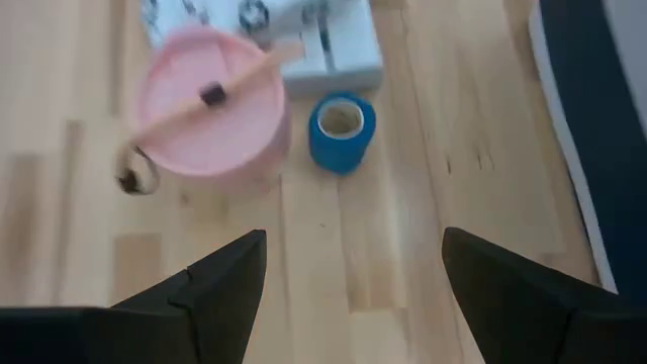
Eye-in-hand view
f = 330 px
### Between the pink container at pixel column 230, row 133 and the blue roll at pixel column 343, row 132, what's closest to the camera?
the pink container

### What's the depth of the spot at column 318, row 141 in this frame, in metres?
0.220 metres

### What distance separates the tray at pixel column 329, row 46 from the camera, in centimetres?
25.9 centimetres

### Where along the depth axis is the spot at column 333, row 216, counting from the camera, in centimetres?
26.0 centimetres

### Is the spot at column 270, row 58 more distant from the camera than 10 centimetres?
yes

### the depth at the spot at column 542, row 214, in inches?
10.4 inches

